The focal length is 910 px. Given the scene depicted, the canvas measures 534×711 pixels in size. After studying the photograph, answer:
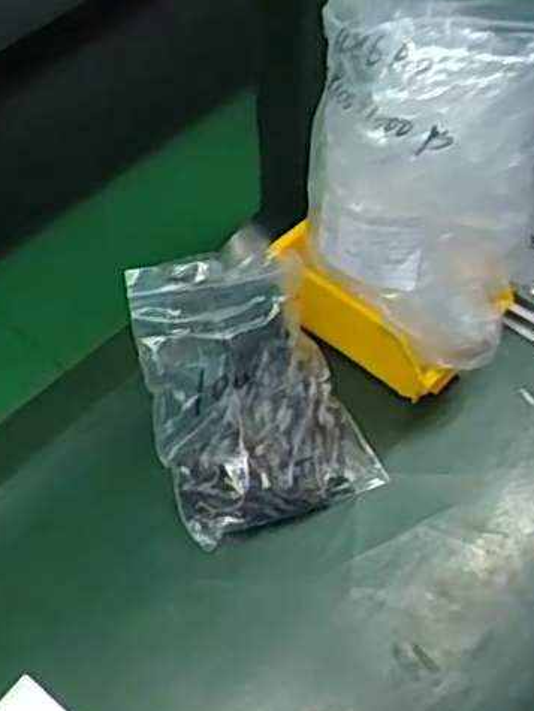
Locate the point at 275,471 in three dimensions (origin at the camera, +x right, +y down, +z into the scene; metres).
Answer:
(0.006, 0.074, 0.575)

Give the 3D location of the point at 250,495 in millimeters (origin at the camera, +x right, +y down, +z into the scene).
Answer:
(-10, 88, 567)

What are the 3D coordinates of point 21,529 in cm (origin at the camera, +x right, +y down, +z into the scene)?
(-15.5, 11.0, 56.6)

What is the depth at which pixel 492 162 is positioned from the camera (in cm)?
52.7

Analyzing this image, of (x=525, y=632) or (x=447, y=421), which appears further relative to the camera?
(x=447, y=421)

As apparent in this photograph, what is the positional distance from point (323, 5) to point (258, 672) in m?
0.392

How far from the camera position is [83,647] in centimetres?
52.9

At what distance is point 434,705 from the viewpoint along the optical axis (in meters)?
0.515

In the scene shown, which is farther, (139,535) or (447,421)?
(447,421)

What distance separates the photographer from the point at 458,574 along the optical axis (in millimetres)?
561

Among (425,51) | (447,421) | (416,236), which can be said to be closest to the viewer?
(425,51)

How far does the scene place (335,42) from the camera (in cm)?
52.7

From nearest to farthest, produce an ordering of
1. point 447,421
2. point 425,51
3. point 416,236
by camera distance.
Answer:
point 425,51 → point 416,236 → point 447,421

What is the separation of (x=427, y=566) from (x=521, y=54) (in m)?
0.300

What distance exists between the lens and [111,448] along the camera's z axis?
586 millimetres

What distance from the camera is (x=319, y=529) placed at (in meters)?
0.582

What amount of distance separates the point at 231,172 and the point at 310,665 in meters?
0.394

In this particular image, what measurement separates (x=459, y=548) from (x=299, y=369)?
6.26 inches

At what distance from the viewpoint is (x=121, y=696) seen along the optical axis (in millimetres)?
515

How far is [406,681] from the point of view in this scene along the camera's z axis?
1.722 feet

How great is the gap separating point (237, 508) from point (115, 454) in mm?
88

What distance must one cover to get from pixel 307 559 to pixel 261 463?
67mm
